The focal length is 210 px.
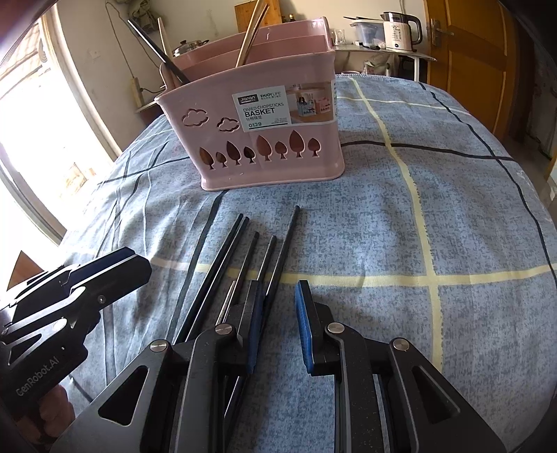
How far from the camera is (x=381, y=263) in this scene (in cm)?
12.4

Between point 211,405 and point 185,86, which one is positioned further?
point 185,86

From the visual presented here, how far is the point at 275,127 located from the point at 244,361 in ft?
0.508

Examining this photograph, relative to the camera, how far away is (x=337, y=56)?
3.419 ft

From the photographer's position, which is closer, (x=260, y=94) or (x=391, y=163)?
(x=260, y=94)

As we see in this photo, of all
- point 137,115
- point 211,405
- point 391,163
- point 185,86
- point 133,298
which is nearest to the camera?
point 211,405

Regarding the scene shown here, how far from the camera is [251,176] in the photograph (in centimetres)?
19.6

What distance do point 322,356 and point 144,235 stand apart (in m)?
0.203

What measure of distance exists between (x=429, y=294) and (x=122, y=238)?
0.943ft

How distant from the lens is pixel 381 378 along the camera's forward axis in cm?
6.1

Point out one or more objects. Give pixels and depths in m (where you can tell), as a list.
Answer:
- kettle (400, 25)
- table (434, 216): 0.131 m
- pink divided chopstick basket (264, 128): 0.154 m

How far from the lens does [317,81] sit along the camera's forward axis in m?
0.117

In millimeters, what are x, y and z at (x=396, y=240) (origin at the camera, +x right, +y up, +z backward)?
(80, -5, -129)

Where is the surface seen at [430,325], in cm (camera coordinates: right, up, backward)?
(8.9, -5.3, -9.3)

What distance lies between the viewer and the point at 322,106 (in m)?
0.133

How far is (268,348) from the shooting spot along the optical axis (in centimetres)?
11.1

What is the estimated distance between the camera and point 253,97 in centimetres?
13.2

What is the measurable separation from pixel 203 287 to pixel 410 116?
0.328m
